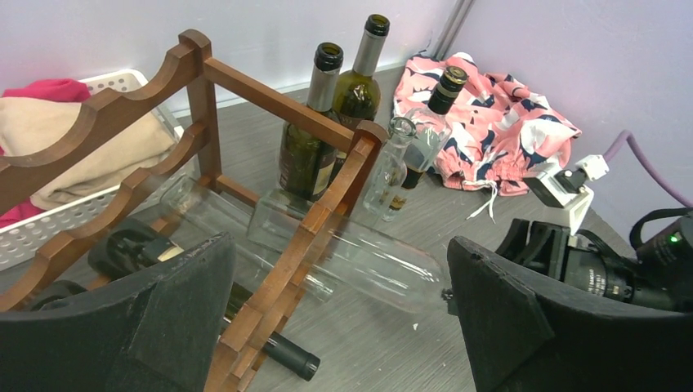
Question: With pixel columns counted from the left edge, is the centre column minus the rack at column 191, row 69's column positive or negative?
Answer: positive

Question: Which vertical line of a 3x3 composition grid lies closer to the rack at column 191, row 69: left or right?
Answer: left

